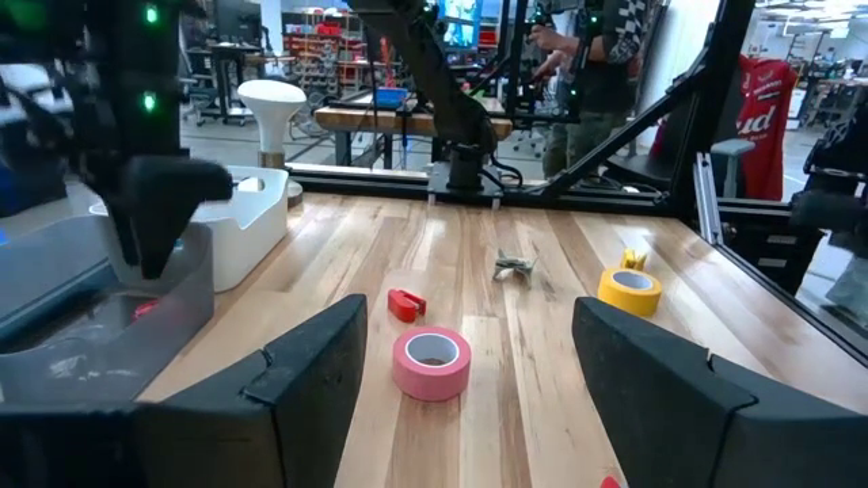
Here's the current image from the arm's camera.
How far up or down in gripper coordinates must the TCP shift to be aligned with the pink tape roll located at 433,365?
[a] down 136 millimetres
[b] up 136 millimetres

a

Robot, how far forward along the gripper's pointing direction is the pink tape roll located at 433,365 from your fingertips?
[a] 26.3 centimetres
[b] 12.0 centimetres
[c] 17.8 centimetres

c

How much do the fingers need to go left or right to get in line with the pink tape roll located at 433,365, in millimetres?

left 14 millimetres

